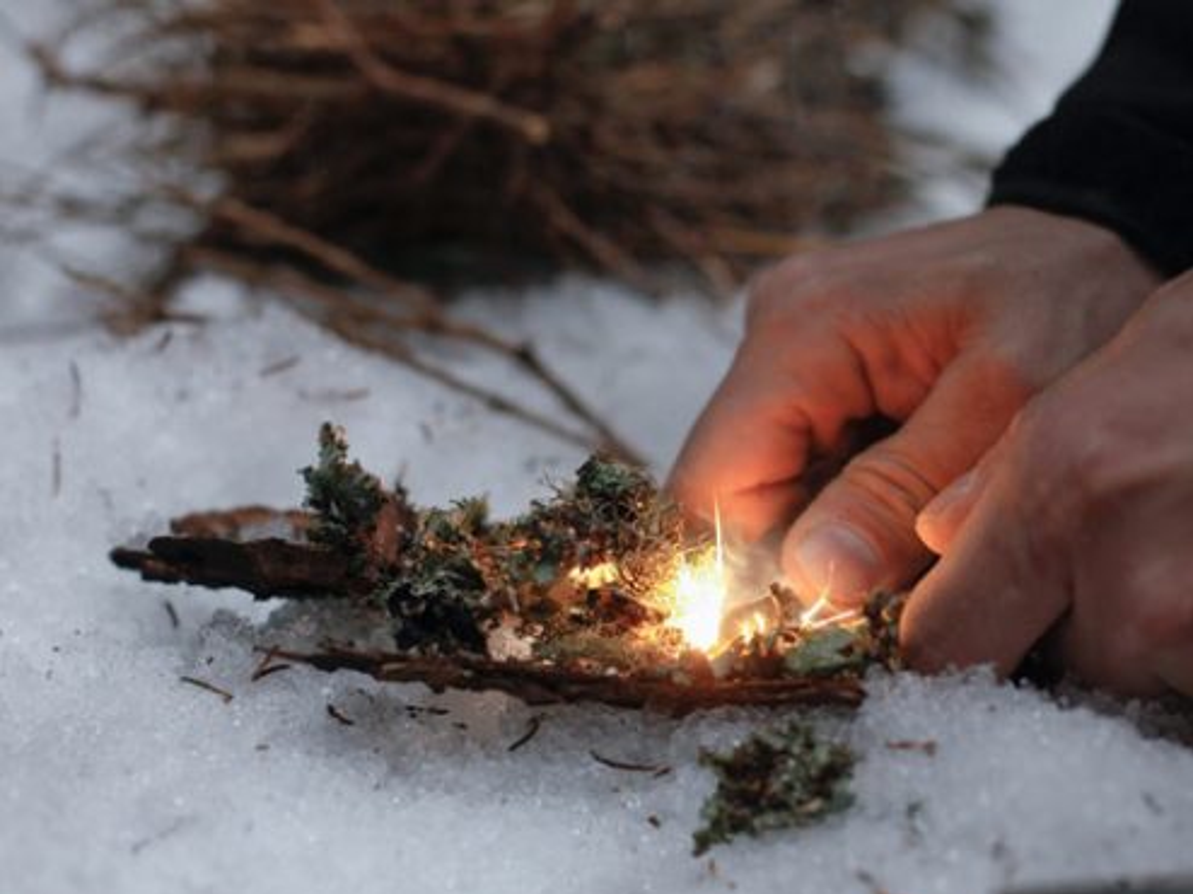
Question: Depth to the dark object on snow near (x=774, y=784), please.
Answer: ~43.6 centimetres.

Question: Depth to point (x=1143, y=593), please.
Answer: ~44.9 centimetres.

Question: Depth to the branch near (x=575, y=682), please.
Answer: ~45.3 centimetres.

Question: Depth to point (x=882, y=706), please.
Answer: ~45.7 centimetres.

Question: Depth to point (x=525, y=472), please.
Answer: ~62.3 centimetres.

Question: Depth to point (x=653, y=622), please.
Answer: ~49.0 centimetres.

